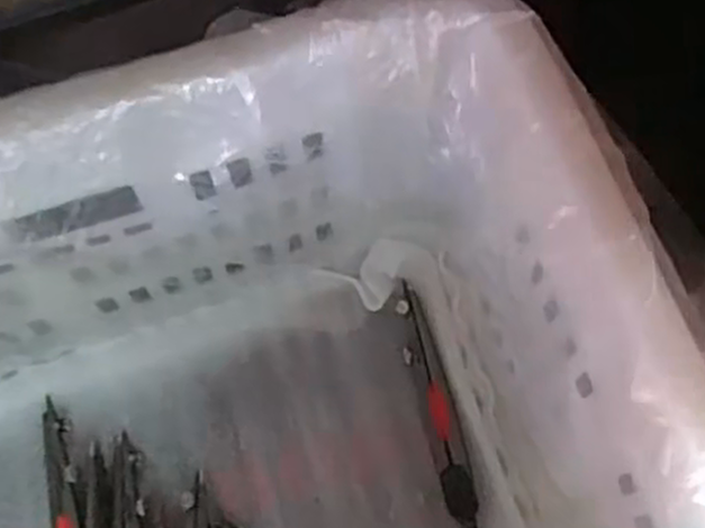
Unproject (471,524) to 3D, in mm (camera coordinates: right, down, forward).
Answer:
(53, 115, 399)

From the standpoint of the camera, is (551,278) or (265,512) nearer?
(551,278)

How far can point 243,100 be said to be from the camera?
263 mm

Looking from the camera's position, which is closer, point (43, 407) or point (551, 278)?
point (551, 278)

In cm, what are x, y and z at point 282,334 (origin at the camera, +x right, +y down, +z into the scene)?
(-3.3, 3.3, 42.7)

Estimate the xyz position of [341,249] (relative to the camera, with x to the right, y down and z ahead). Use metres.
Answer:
(-0.005, -0.006, 0.390)

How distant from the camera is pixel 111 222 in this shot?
0.303 m

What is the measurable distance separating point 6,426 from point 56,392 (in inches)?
1.05

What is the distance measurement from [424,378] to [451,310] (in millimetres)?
36

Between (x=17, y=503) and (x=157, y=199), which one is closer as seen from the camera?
(x=157, y=199)

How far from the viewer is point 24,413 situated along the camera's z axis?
409 millimetres

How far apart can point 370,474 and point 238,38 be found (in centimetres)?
22.9

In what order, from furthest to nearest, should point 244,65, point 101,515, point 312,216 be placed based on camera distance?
point 101,515 > point 312,216 > point 244,65

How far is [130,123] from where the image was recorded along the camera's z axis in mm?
257

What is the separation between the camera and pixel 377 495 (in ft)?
1.352

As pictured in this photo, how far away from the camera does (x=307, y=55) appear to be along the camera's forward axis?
0.260 metres

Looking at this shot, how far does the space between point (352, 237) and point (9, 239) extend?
0.469ft

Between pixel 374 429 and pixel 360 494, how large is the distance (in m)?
0.031

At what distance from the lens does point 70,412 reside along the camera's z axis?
1.349ft

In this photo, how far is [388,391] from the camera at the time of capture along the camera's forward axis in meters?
0.429

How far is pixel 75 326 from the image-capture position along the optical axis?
0.368 m

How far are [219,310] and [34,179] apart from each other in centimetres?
15.1

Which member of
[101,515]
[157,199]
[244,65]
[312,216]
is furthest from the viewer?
[101,515]
